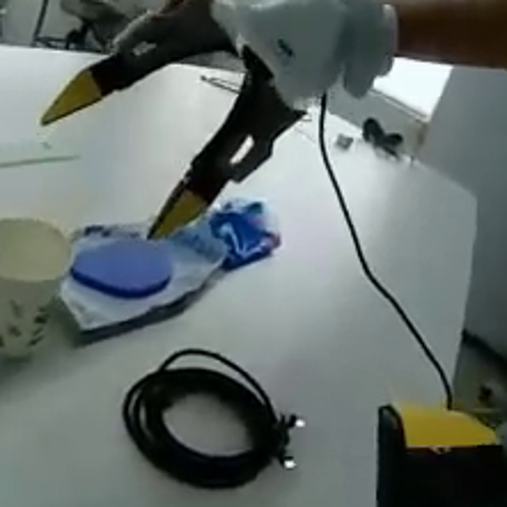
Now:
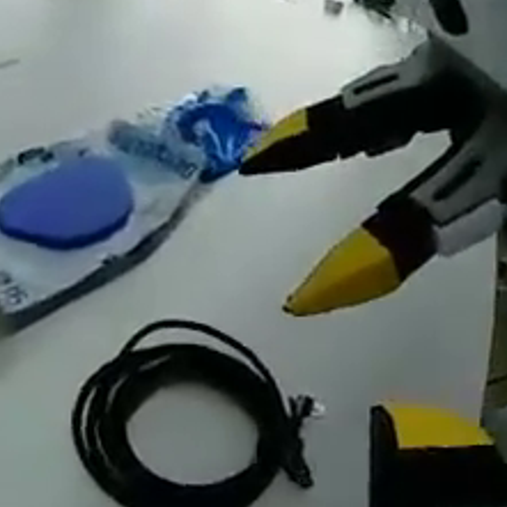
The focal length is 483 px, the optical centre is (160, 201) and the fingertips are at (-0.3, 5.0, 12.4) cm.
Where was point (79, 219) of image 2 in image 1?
[132, 277]
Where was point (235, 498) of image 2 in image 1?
[240, 471]
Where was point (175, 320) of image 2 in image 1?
[203, 350]
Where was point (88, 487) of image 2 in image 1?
[132, 451]
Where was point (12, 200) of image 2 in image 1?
[82, 258]
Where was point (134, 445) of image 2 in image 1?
[169, 426]
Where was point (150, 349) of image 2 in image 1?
[181, 369]
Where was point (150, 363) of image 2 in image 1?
[182, 376]
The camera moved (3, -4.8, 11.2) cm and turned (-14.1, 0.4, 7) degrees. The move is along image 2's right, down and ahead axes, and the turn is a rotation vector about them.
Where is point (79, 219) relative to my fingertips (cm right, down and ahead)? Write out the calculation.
In image 1: (132, 277)
Lens distortion: small
Without the rotation = (132, 277) rotated by (14.1, -0.4, -7) degrees = (131, 161)
Disparity in y = 161 - 219 = -58 px
Pixels from centre = 161 - 201 = -40 px
Depth = (focal length × move down - pixels from centre × move ahead) / disparity = (483 × (-4.8) - (-40) × 11.2) / (-58) = (-2318.4 - (-448)) / (-58) = -1870.4 / (-58) = 32.2 cm
Right of the camera = (x - centre x) × depth / focal length = (79 - 160) × 32.2 / 483 = -5.4 cm
Down from the camera = (y - centre y) × depth / focal length = (219 - 201) × 32.2 / 483 = 1.2 cm
Offset = (right, down, depth) - fingertips = (-5.4, 1.2, 32.2) - (-0.3, 5.0, 12.4) = (-5.1, -3.8, 19.8) cm
If I closed now, would that point be between the fingertips? no
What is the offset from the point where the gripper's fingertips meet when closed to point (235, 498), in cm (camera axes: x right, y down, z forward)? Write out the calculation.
In image 1: (240, 471)
Lens distortion: large, but it has little effect on this depth
Without the rotation = (240, 471) rotated by (14.1, -0.4, -7) degrees = (252, 321)
Disparity in y = 321 - 498 = -177 px
Pixels from centre = 321 - 201 = 120 px
Depth = (focal length × move down - pixels from centre × move ahead) / disparity = (483 × (-4.8) - 120 × 11.2) / (-177) = (-2318.4 - 1344) / (-177) = -3662.4 / (-177) = 20.7 cm
Right of the camera ≈ 3.8 cm
Down from the camera ≈ 14.9 cm
Offset = (right, down, depth) - fingertips = (3.8, 14.9, 20.7) - (-0.3, 5.0, 12.4) = (4.1, 9.9, 8.3) cm
If I closed now, would that point be between the fingertips? no
